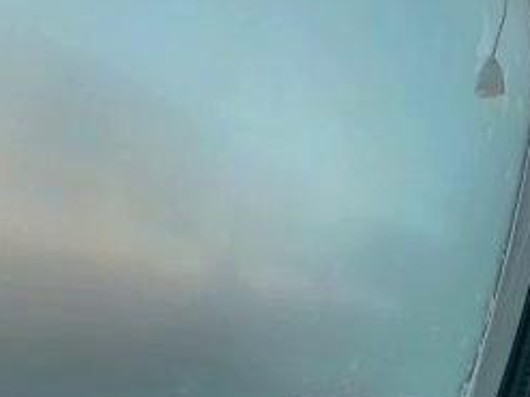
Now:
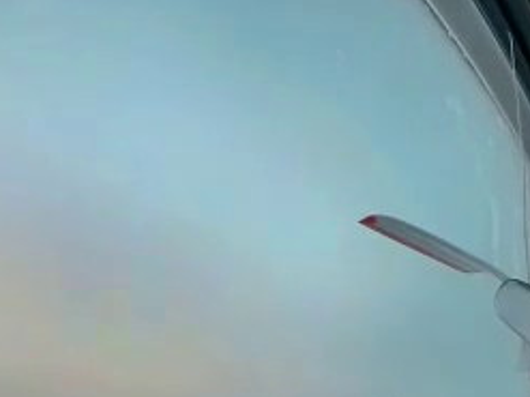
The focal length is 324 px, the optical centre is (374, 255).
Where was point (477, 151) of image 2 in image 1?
out of view
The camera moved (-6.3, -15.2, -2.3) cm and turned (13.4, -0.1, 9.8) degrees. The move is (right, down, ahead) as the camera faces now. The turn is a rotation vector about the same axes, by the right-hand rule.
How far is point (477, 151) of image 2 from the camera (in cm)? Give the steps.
Same point in image 1: out of view, so can't triangulate
Depth by eye ≈ 40.6 cm
